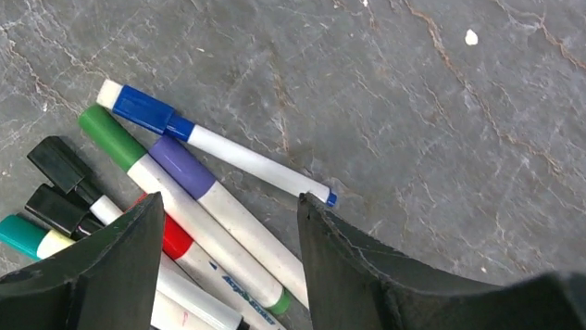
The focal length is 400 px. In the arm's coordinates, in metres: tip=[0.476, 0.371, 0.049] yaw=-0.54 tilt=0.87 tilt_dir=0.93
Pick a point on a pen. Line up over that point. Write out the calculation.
Pen: pixel (131, 104)
Spot straight below the gripper: (224, 193)
Error right in the image ≈ -0.039 m
Error up in the image ≈ 0.038 m
Image right, in the arm's axes = (cos(yaw), sin(yaw)) = (cos(-0.54), sin(-0.54)) = (0.858, -0.514)
Image up, in the arm's axes = (-sin(yaw), cos(yaw)) = (0.514, 0.858)
Move = error right × image right + error up × image up = -0.039 × (0.858, -0.514) + 0.038 × (0.514, 0.858) = (-0.014, 0.053) m
Target = tip + move = (0.476, 0.371) + (-0.014, 0.053) = (0.462, 0.424) m
Length of the move = √((-0.014)² + 0.053²) = 0.055 m
Already lined up (within 0.02 m)? 0.055 ≥ 0.02, so no
